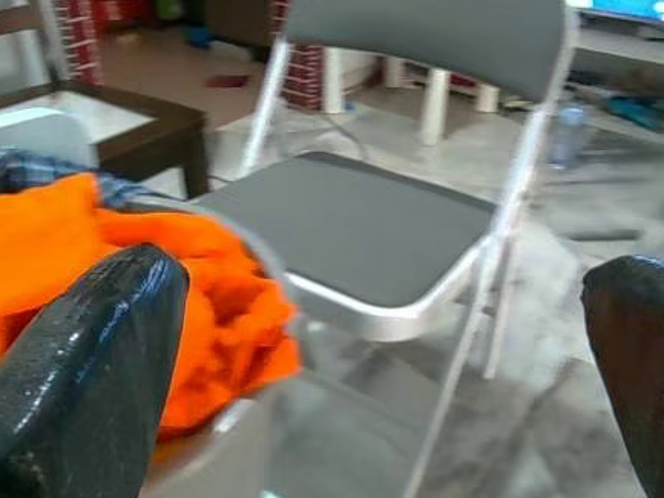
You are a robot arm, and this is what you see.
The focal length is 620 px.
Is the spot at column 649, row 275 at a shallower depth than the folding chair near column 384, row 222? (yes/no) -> Yes.
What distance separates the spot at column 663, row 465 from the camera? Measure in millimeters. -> About 80 millimeters.
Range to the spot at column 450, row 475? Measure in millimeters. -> About 983 millimeters.
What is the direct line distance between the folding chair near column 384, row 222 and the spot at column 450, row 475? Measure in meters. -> About 0.435 meters.
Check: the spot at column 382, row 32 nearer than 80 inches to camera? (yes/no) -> Yes.
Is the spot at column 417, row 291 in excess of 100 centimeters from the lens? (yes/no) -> No.
